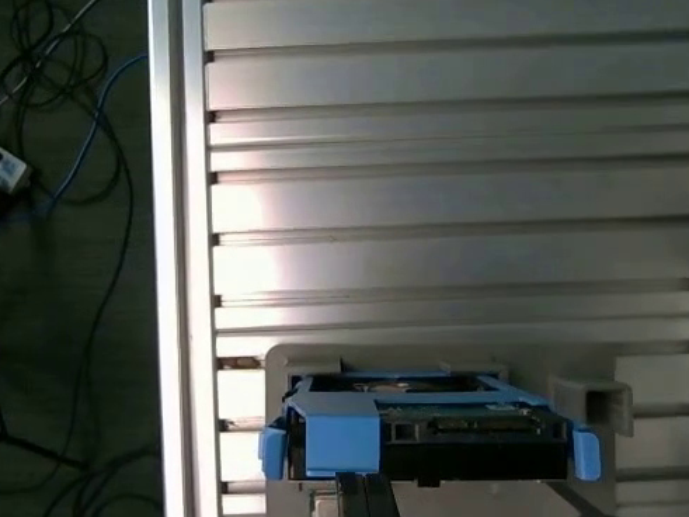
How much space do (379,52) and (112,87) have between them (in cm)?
100.0

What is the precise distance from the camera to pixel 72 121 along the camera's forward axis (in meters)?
1.183

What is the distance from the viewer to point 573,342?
34.9cm

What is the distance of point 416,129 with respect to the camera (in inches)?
14.25

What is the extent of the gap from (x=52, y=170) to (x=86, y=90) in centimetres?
18.6

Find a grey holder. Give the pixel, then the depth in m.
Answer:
(587, 401), 0.333 m

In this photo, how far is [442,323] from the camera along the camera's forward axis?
13.95 inches

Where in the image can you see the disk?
(441, 429)

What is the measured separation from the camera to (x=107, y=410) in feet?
3.775

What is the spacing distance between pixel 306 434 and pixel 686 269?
28.9cm

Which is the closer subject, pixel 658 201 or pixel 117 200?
pixel 658 201

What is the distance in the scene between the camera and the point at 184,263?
35.8 cm

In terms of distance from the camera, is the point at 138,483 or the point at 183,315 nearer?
the point at 183,315

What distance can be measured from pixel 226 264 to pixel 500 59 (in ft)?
0.721

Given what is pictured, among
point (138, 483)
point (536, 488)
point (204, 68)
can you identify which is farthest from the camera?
point (138, 483)

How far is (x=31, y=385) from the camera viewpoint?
1.149m

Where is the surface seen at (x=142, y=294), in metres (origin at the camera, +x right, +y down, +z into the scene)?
(-0.430, 0.076, 1.165)

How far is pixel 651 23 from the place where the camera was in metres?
0.367

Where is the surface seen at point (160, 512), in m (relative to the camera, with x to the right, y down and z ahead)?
(-0.394, 0.543, 1.145)
